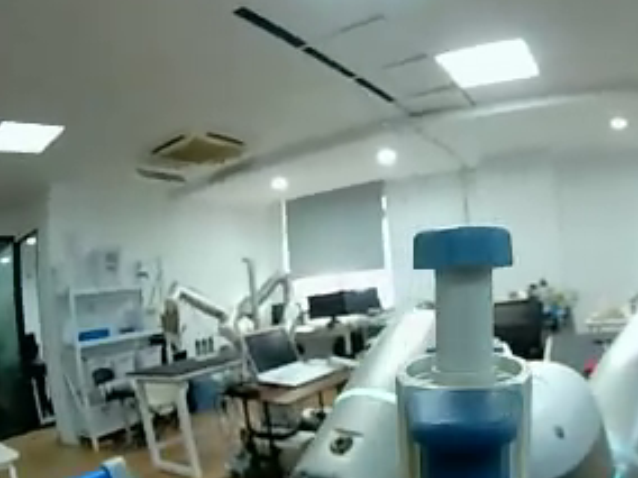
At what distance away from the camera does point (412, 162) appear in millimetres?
5366

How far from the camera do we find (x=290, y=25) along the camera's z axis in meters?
2.494

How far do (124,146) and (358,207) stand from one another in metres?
3.314

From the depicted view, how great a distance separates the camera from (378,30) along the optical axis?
8.526ft

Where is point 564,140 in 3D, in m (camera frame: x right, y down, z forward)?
(2.427, -1.104, 4.370)

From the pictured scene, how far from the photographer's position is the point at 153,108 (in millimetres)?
3353

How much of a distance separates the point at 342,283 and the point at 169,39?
4487 mm

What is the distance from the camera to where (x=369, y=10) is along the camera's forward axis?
237.2 centimetres

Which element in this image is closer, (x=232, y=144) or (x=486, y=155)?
(x=232, y=144)

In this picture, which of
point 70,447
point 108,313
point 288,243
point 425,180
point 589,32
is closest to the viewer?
point 589,32

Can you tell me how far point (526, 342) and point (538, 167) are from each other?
2697 millimetres

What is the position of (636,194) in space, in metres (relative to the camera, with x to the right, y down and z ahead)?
(3.345, -0.619, 4.324)

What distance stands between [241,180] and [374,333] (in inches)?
91.91

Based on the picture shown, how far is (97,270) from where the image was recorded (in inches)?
184.49

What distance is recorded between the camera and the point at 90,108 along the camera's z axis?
122.51 inches

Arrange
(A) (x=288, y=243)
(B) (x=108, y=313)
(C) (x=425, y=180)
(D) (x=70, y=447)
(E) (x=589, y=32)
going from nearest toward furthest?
(E) (x=589, y=32), (D) (x=70, y=447), (B) (x=108, y=313), (C) (x=425, y=180), (A) (x=288, y=243)

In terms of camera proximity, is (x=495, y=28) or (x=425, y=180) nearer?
(x=495, y=28)

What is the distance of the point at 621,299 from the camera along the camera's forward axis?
4323mm

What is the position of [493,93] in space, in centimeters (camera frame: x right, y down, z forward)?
(130.5, -121.1, 352.4)

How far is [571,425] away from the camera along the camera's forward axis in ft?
0.764

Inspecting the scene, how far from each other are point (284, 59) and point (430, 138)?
2.013m

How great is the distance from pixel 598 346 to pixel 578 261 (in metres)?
2.985

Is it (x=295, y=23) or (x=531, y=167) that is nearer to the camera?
(x=295, y=23)
